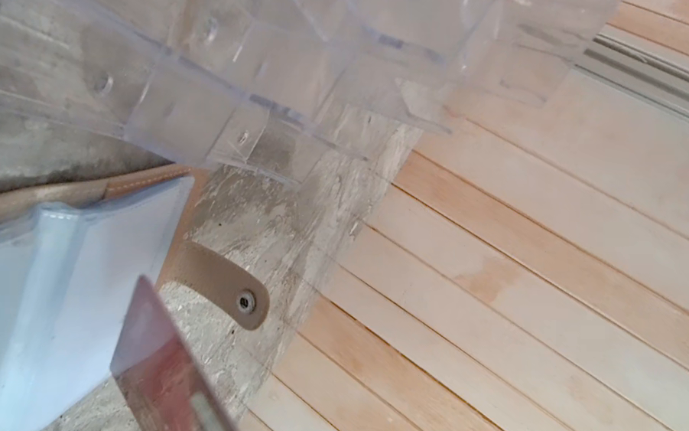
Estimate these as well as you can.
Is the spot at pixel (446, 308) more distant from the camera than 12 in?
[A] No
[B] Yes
[B]
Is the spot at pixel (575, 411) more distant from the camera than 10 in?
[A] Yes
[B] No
[A]
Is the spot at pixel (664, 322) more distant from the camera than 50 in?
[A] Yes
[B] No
[B]
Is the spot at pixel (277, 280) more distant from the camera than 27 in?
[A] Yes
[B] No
[B]
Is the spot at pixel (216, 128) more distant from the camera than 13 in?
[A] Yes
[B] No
[B]
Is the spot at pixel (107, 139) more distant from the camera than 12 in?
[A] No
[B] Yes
[A]
